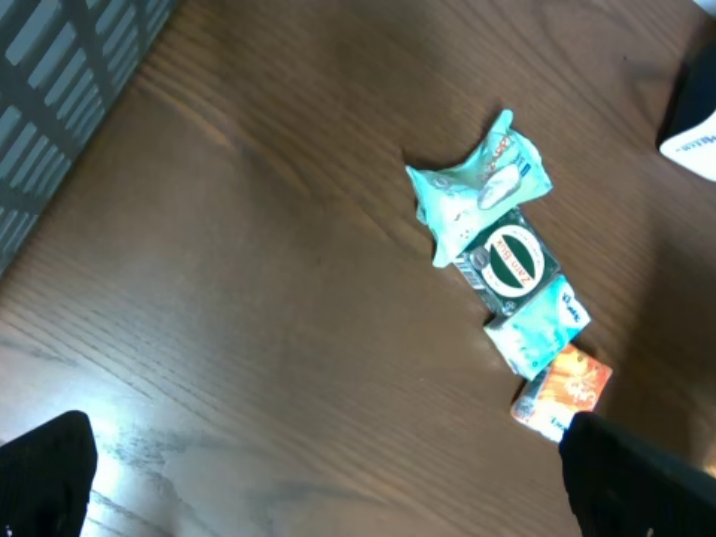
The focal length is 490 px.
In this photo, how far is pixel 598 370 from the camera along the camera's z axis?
40.3 cm

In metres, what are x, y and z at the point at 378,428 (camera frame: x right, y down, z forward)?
(0.015, 0.124, 0.377)

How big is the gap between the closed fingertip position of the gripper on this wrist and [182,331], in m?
0.265

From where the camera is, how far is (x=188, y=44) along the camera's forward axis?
334 mm

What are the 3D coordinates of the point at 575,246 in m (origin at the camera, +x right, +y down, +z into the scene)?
(0.187, -0.019, 0.432)

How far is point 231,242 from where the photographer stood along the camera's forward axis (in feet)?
1.126

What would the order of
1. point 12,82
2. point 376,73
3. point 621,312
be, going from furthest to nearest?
point 621,312, point 376,73, point 12,82

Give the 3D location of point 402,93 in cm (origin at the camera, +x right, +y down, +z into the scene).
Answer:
(3.4, -13.8, 38.3)

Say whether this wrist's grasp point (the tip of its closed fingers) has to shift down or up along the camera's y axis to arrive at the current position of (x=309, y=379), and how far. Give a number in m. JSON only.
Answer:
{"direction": "down", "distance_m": 0.049}

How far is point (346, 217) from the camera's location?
36.9 cm

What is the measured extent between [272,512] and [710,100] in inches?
18.96

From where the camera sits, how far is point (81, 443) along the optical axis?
9.0 cm

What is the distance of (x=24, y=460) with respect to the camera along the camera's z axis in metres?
0.074

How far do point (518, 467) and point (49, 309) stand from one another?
0.382 metres

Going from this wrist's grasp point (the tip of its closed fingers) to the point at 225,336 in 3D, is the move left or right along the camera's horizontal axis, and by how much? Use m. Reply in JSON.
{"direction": "left", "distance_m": 0.087}

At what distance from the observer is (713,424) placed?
0.478 metres

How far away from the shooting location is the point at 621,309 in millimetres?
446

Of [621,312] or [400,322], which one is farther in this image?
[621,312]

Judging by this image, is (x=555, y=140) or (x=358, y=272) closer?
(x=358, y=272)

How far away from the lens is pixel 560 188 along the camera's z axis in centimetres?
42.7

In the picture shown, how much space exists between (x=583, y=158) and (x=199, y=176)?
325 millimetres

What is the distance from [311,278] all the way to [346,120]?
12.3 cm

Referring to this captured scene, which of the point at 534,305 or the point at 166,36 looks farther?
the point at 534,305

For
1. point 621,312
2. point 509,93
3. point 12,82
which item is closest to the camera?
point 12,82

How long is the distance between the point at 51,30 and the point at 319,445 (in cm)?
30.5

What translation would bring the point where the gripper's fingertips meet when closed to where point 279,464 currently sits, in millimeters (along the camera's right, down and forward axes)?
(-51, 111, 259)

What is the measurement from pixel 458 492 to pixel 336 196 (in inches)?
10.18
